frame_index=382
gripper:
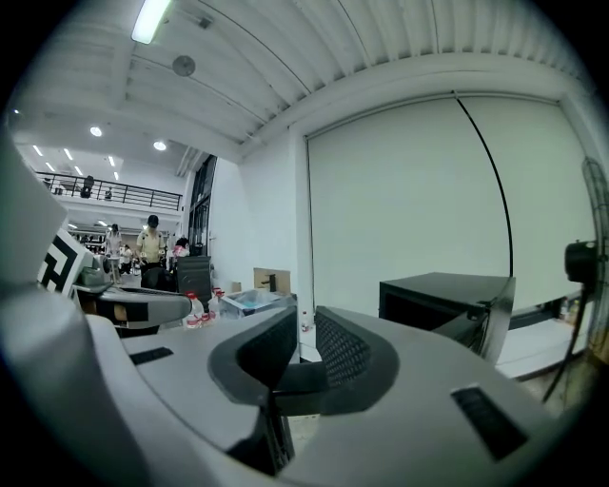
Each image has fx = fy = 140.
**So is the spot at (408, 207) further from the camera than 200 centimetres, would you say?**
no

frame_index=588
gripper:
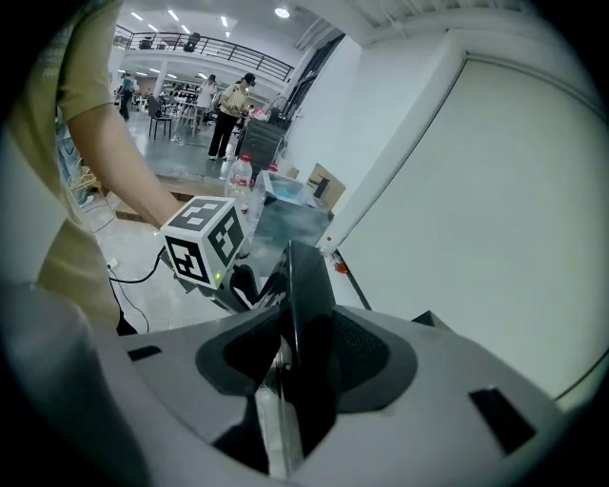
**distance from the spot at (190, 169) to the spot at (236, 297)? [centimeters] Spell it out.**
two hundred thirty-nine centimetres

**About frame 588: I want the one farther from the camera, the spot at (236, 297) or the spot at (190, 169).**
the spot at (190, 169)

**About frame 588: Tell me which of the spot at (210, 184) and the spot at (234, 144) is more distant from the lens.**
the spot at (234, 144)

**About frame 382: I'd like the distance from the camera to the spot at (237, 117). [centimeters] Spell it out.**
one hundred fifty-five centimetres

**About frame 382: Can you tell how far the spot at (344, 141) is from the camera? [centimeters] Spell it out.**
one hundred thirty-four centimetres

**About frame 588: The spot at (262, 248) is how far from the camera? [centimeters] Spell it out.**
one hundred five centimetres

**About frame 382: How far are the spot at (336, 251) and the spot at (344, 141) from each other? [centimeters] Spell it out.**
one hundred seventeen centimetres

